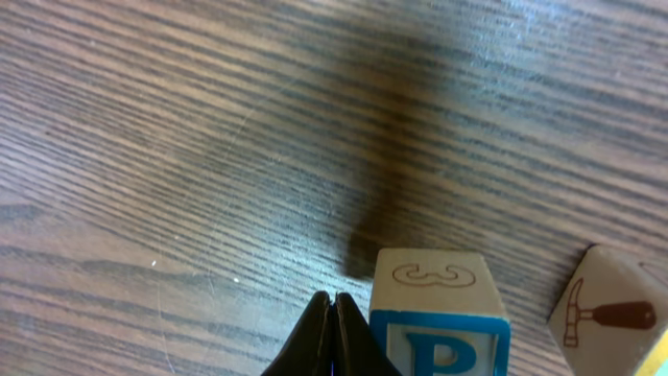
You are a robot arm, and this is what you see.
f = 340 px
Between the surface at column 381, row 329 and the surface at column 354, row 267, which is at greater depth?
surface at column 354, row 267

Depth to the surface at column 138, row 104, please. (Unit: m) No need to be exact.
0.11

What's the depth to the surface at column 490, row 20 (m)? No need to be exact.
0.08

